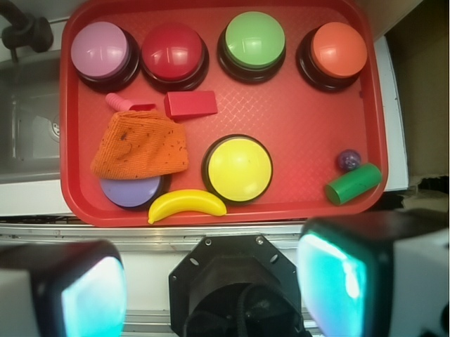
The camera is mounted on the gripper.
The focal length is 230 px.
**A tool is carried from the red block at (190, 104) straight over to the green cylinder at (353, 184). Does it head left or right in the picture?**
right

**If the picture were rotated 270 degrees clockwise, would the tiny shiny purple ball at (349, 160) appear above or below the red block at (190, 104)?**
above

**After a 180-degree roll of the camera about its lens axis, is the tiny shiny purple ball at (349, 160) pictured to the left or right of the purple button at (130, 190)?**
left

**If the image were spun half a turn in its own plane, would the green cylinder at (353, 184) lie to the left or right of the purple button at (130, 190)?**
left

